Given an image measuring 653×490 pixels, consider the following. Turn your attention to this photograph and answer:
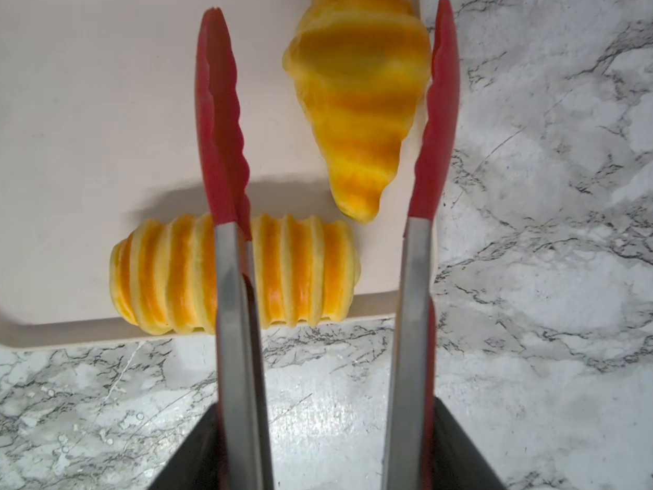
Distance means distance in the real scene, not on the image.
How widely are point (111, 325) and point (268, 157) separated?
15.0 cm

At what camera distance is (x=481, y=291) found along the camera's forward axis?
9.52 inches

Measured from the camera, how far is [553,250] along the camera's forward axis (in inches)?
9.38

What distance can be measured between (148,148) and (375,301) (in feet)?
0.576

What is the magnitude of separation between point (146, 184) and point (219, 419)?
0.612 feet

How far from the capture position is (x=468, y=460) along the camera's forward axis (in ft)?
0.247

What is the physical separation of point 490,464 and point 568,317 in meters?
0.112

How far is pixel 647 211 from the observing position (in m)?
0.235

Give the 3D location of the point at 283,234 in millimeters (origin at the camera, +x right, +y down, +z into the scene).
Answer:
(-24, -6, 197)

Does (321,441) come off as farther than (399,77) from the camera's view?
Yes

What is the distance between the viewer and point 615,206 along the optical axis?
234 millimetres

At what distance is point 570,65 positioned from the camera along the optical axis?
0.221 metres

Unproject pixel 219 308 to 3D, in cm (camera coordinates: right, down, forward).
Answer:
(-2.7, 1.5, 9.0)

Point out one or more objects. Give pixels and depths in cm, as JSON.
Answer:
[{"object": "striped long roll", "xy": [170, 279], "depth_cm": 19.5}, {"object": "smooth beige tray", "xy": [51, 56], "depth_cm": 21.5}]

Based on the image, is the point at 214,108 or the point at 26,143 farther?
the point at 26,143

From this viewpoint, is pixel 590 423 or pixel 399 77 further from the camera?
pixel 590 423

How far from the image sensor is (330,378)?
250mm

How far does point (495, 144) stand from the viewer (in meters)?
0.228
